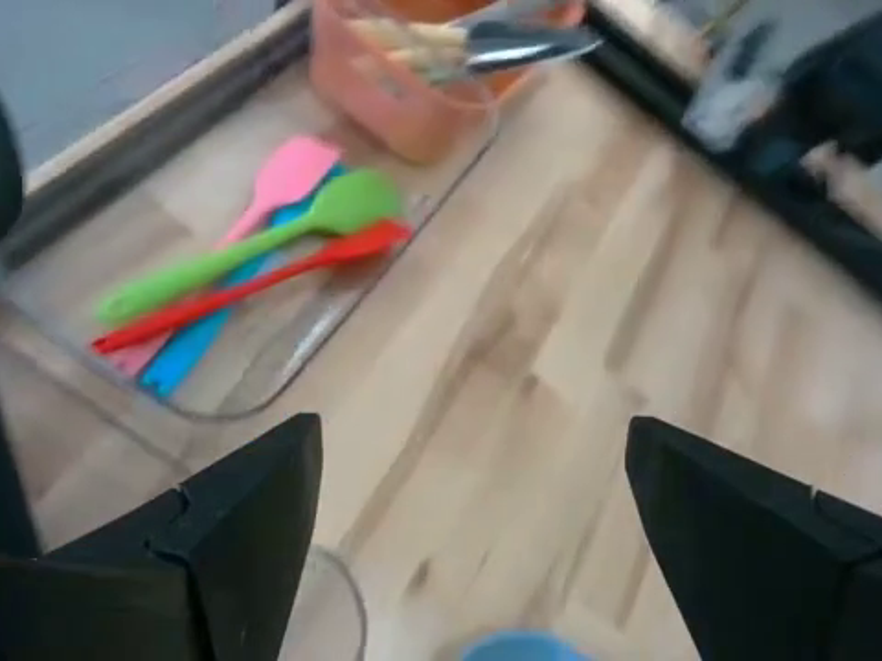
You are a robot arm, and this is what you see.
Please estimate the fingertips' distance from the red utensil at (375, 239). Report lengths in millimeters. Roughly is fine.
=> 298
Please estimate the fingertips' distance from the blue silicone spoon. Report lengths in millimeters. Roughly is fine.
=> 252
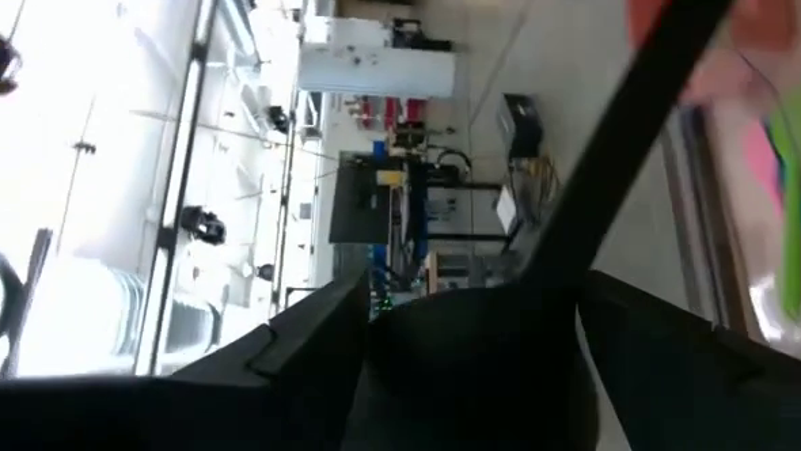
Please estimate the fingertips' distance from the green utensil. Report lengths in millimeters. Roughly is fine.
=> 425
